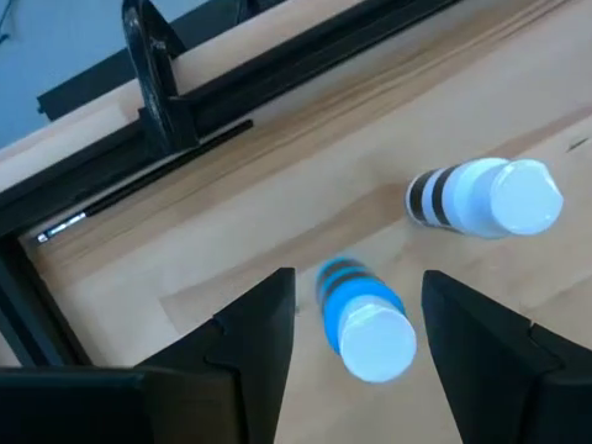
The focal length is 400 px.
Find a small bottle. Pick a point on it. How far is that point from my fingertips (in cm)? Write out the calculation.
Where the fingertips would meet: pixel (361, 295), depth ~ 11.0 cm
Small bottle: pixel (490, 197), depth ~ 13.8 cm
Ahead = object depth - fingertip depth = 13.8 - 11.0 = 2.8 cm
Right of the fingertips ~ 4.7 cm
Down from the fingertips ~ -2.9 cm
Distance = sqrt(ahead**2 + right**2 + down**2) = sqrt(2.8**2 + 4.7**2 + (-2.9)**2) = 6.2 cm
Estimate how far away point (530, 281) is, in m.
0.242
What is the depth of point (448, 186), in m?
0.170
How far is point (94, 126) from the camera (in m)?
0.219
